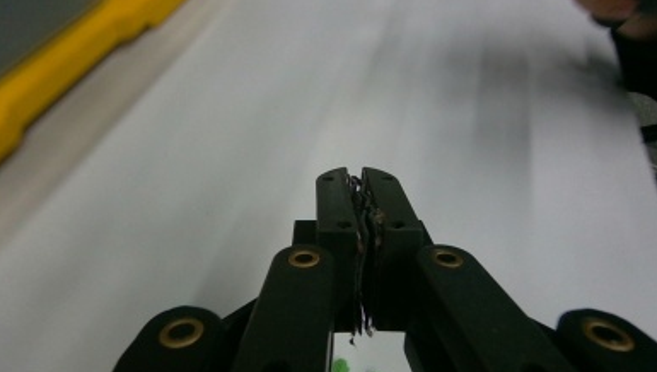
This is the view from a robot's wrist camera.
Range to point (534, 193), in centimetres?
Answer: 22.9 cm
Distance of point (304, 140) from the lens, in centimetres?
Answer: 21.4 cm
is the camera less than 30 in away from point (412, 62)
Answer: yes
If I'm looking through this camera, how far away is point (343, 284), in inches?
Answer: 3.2 in
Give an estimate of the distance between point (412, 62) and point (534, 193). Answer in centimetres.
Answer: 12.6 cm
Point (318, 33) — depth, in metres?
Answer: 0.274 m
